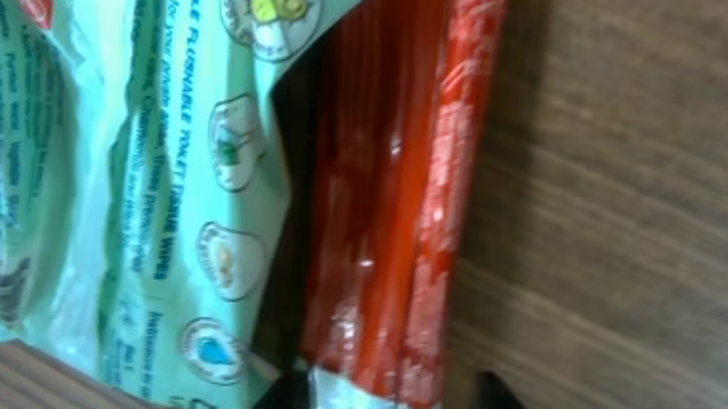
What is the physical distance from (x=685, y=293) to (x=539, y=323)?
25mm

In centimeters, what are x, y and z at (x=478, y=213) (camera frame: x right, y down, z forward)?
(2.0, 0.1, 10.8)

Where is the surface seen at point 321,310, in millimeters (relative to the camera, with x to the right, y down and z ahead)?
(-7, 18, 107)

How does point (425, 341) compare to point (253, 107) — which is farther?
point (425, 341)

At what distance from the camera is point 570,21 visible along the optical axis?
9.1 cm

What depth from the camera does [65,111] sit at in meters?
0.096

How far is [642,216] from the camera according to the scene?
0.098 metres

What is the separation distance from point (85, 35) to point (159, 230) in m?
0.028

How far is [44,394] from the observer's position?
0.178 meters

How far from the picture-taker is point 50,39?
85 mm

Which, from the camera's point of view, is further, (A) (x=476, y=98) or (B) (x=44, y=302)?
(B) (x=44, y=302)

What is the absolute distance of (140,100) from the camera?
8.1cm

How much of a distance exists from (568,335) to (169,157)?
75mm

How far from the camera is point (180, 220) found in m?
0.087

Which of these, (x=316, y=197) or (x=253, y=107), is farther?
(x=316, y=197)

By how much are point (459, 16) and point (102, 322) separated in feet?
0.244

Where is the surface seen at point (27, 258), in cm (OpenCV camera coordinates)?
(-5.6, 0.9, 10.7)

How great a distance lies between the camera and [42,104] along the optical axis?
0.096 m

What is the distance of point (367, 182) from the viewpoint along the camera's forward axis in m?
0.095

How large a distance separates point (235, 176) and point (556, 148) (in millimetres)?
52

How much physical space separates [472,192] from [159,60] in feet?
0.183
